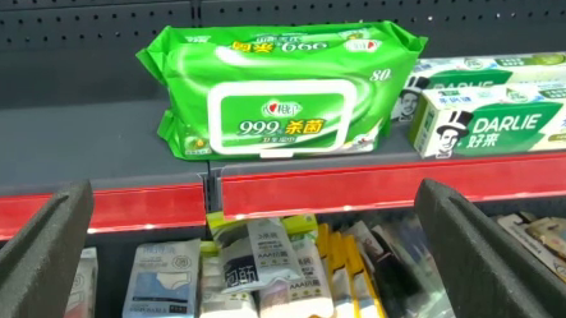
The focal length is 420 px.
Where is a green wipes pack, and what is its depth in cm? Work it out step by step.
Position in the image: (285, 91)
Endpoints: (170, 93), (400, 88)
Size in the image = √((400 - 170)² + (93 - 88)²) = 230 px
Real size ≈ 15.3 cm
Distance from the camera = focal length · real size / size in the image = 420 · 15.3 / 230 = 27.9 cm
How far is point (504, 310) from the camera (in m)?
0.085
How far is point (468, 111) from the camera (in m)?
0.287
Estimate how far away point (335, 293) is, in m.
0.674
